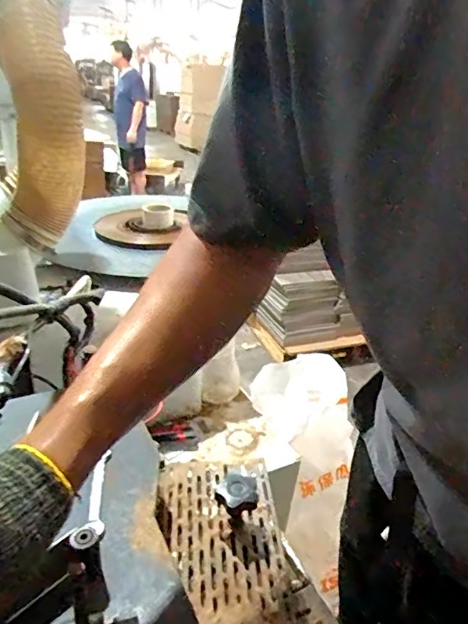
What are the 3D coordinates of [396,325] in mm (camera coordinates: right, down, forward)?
(113, 9, 332)

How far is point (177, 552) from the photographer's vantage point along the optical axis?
1.739ft

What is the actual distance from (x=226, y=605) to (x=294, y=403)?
874mm

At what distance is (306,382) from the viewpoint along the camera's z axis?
54.49 inches

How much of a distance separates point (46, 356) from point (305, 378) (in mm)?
753

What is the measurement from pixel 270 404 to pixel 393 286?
1024 millimetres

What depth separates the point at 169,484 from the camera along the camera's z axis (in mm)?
609

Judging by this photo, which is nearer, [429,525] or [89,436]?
[89,436]

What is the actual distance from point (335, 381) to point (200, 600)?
91.0cm

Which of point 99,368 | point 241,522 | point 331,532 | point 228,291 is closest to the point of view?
point 99,368

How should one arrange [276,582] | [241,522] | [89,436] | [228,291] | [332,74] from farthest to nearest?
1. [241,522]
2. [276,582]
3. [228,291]
4. [89,436]
5. [332,74]

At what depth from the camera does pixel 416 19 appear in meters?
0.236

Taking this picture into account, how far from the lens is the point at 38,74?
761mm

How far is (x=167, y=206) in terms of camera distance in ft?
4.694

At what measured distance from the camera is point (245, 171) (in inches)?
15.55

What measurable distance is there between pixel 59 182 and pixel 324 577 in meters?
1.145

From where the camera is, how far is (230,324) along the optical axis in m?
0.430

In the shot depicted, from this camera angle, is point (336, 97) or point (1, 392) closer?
point (336, 97)

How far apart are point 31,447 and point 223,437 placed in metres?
0.806

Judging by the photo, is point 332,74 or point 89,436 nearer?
point 332,74

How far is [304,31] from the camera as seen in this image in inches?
11.70

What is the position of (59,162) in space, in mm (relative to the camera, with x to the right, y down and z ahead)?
(-296, -254, 827)

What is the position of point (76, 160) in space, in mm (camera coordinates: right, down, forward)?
(-272, -262, 842)
